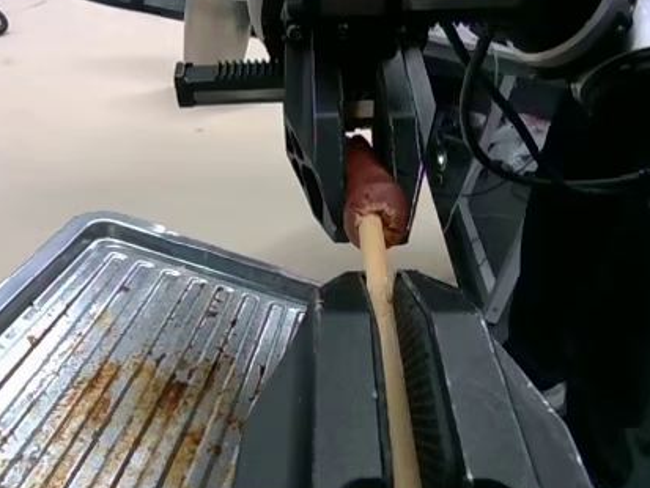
the surface at <477, 395>-to-surface at <68, 406> depth gap: 14 cm.
distance camera to the surface at <515, 388>: 7 cm.
point-to-point distance the surface at <436, 301>–the surface at <68, 406>: 16 cm.
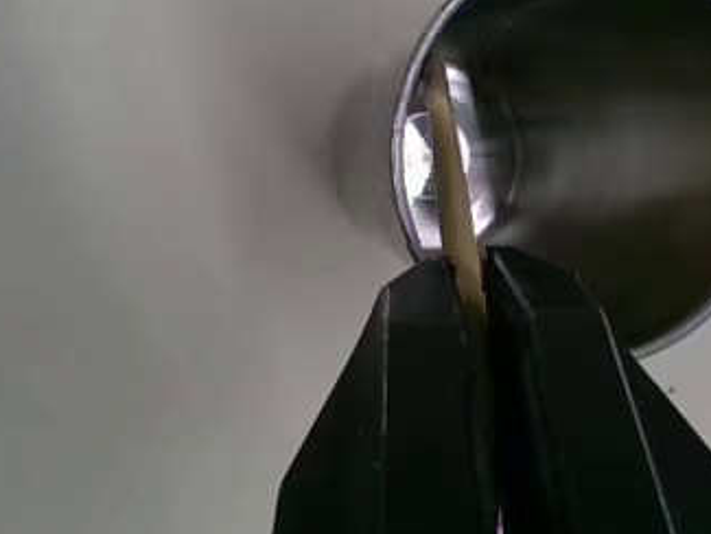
distance camera to the wooden skewer @ <449, 167>: 11 cm.
point-to-point distance the wooden skewer @ <449, 167>–the surface at <64, 228>: 11 cm.
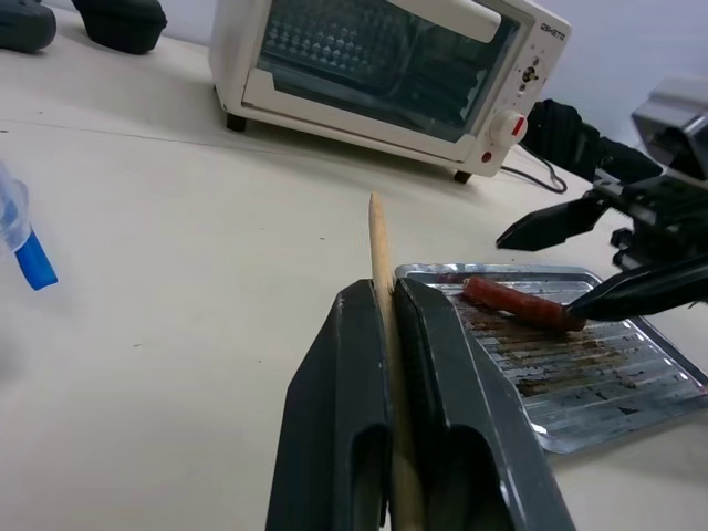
distance camera to the surface at <495, 148>: 49 cm.
point-to-point distance the surface at <471, 363>–the surface at <374, 297>: 2 cm.
